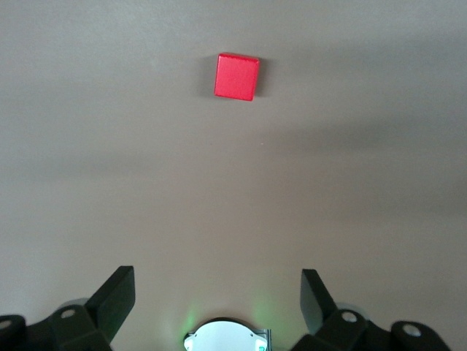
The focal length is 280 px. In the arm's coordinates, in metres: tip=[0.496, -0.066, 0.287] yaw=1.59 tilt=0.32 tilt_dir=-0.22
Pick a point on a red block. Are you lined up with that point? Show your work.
Red block: at (237, 69)
Going straight down, the gripper lands at: (242, 144)
Offset right in the picture ≈ -0.003 m
Offset up in the picture ≈ 0.110 m
Picture right, in the arm's axes = (cos(yaw), sin(yaw)) = (cos(1.59), sin(1.59)) = (-0.019, 1.000)
Picture up, in the arm's axes = (-sin(yaw), cos(yaw)) = (-1.000, -0.019)
Move = offset right × picture right + offset up × picture up = -0.003 × (-0.019, 1.000) + 0.110 × (-1.000, -0.019) = (-0.110, -0.005) m
New position = tip + move = (0.496, -0.066) + (-0.110, -0.005) = (0.386, -0.071) m
Distance to move = √((-0.110)² + (-0.005)²) = 0.110 m
Lined up (within 0.02 m)? 0.110 ≥ 0.02, so no
